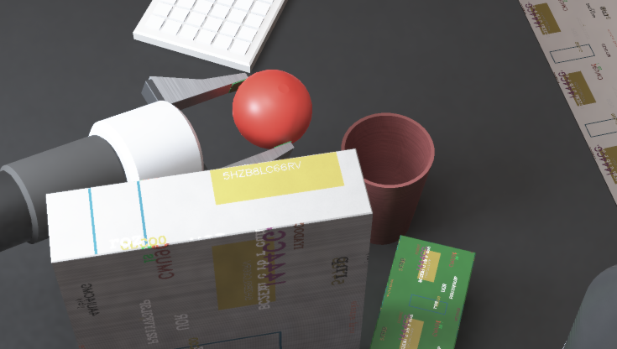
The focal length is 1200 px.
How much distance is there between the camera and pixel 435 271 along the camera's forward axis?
1.00 meters

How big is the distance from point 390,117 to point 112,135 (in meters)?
0.28

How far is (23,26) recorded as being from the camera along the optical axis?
125.5 centimetres

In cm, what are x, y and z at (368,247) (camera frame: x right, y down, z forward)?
(4.0, 4.9, 80.4)

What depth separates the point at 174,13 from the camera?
4.084 feet

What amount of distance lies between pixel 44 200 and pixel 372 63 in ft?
1.57

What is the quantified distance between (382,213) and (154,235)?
332 mm

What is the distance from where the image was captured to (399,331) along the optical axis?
96.7 centimetres

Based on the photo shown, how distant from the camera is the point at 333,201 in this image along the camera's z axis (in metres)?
0.78

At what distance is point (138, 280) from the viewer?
0.78 m

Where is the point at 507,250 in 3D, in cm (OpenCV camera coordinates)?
(18.3, 7.0, 110.2)

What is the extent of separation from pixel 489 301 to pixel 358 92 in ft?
0.87

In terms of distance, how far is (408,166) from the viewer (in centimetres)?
108.7

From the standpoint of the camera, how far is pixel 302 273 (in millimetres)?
816

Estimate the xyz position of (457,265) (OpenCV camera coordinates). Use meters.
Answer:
(0.124, 0.076, 1.004)

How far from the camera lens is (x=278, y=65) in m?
1.23

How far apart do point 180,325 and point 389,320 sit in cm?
20.4
